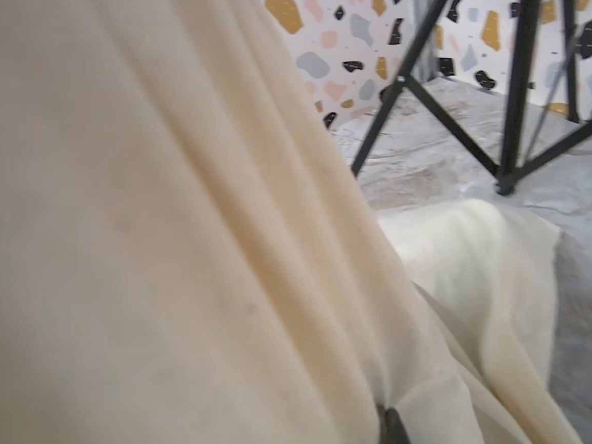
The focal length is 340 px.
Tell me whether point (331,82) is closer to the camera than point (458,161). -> No
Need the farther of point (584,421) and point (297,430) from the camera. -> Point (584,421)
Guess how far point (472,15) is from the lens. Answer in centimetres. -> ~52.6 centimetres
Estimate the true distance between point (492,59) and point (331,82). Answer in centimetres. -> ~27.5 centimetres
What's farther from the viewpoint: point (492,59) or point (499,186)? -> Point (492,59)
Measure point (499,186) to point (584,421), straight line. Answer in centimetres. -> ~21.9 centimetres
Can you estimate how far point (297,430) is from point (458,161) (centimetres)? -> ~41.2 centimetres
